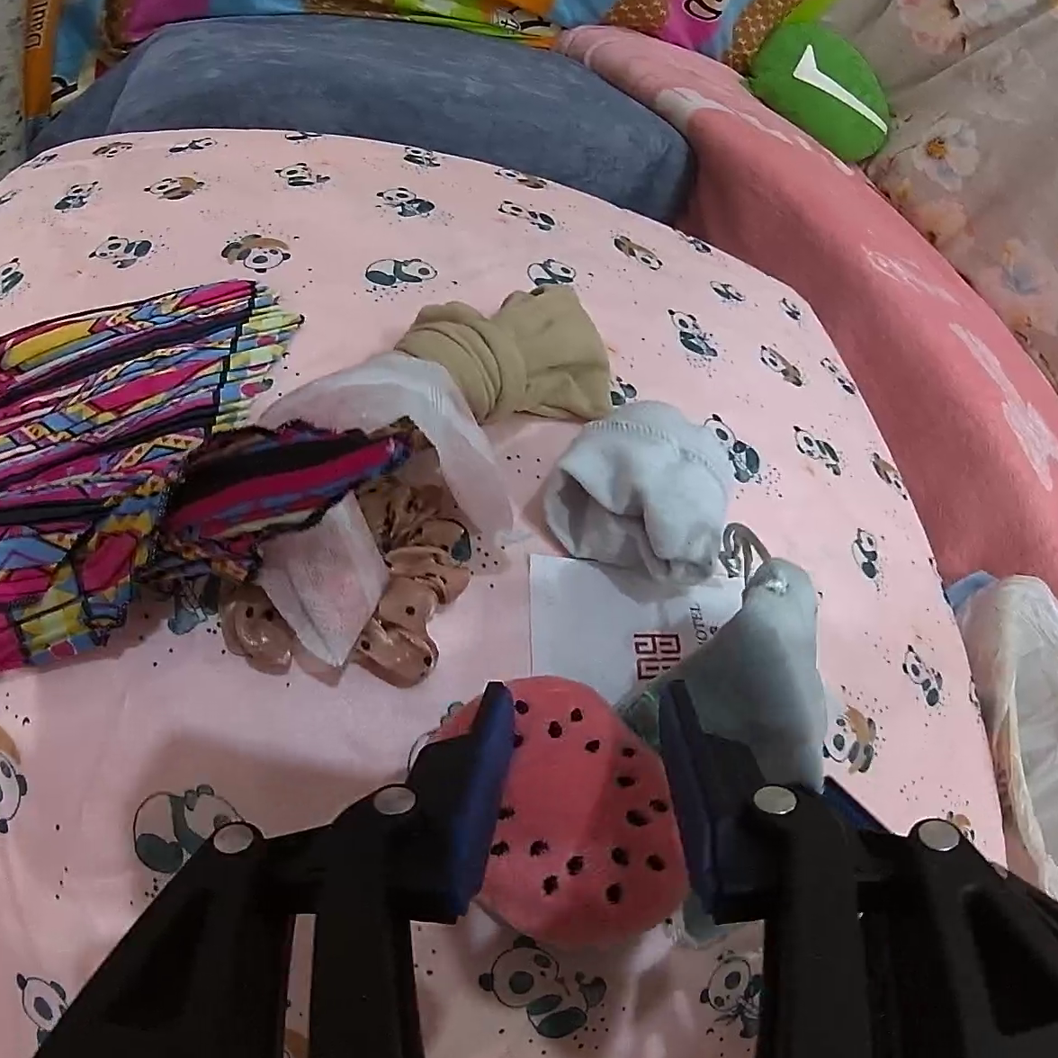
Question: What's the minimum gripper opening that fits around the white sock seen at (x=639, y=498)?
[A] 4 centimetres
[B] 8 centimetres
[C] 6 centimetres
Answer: C

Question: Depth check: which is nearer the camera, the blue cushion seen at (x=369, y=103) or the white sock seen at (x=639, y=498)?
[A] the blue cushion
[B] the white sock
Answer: B

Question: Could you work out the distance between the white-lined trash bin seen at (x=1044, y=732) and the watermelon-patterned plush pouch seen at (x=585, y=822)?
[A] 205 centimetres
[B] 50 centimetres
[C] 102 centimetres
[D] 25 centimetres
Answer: B

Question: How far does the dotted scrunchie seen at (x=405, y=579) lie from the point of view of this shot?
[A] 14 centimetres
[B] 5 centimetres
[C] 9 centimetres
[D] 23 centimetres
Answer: A

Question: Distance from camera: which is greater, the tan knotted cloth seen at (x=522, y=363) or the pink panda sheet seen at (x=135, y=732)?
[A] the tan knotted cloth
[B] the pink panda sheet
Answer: A

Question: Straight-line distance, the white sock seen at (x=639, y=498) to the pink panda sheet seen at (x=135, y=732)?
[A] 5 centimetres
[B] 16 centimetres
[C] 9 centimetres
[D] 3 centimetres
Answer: B

